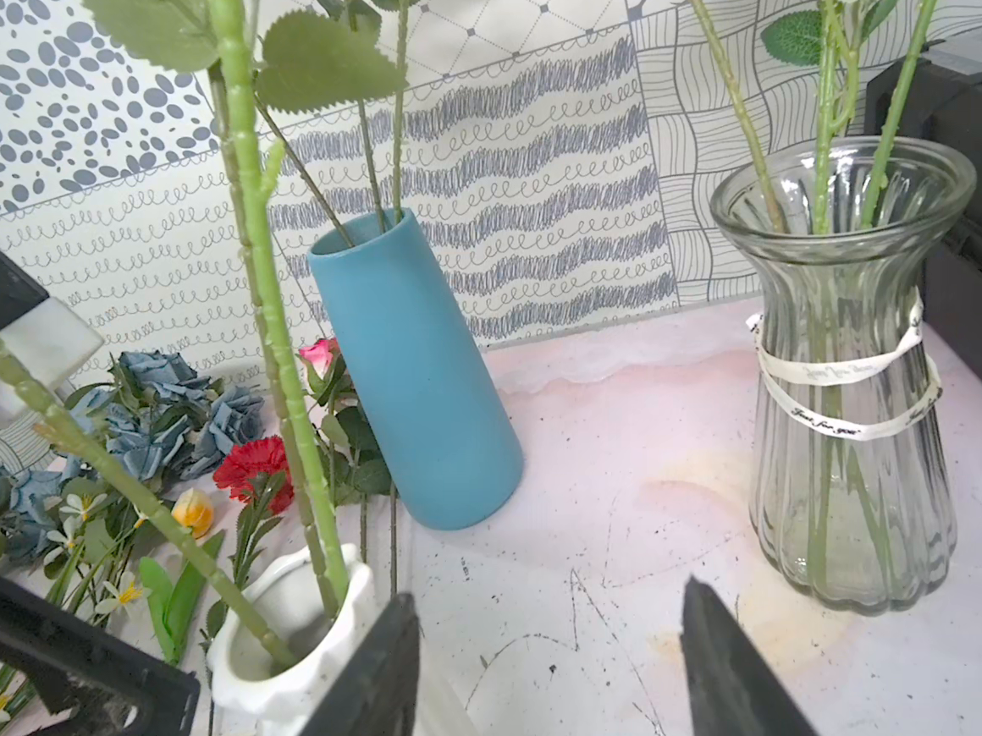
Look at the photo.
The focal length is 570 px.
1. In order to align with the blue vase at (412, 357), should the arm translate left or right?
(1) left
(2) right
1
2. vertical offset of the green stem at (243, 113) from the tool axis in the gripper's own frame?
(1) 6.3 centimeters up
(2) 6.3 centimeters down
1
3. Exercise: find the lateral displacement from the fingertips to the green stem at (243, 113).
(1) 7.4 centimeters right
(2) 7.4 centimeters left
2
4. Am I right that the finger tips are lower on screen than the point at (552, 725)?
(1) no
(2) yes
1
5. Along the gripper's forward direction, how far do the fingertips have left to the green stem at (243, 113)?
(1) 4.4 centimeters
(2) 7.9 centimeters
2
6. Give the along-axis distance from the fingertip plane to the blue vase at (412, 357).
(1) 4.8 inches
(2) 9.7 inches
2
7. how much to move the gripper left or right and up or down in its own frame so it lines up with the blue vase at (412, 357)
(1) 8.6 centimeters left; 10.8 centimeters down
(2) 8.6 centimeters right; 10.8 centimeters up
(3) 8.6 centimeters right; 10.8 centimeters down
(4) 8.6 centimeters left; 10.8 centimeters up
1
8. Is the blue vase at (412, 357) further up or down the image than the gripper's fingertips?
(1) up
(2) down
1
